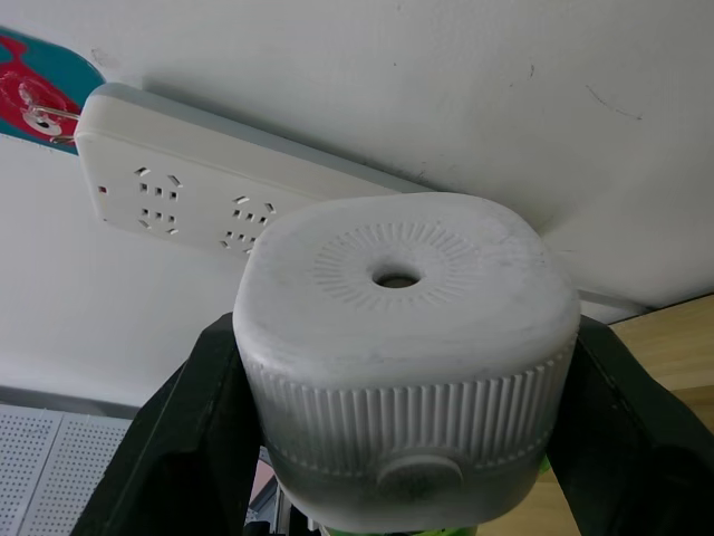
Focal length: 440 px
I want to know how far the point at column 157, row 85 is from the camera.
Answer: 0.174 m
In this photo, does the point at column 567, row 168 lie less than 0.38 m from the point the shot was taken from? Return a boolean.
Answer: true
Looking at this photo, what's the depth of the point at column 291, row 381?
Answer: 0.062 m
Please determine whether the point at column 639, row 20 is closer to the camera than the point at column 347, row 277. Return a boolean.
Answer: false
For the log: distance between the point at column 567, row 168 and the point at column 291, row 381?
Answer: 0.175 m
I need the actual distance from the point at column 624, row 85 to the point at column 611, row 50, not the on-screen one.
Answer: 0.017 m
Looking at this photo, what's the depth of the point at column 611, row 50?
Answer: 0.139 m
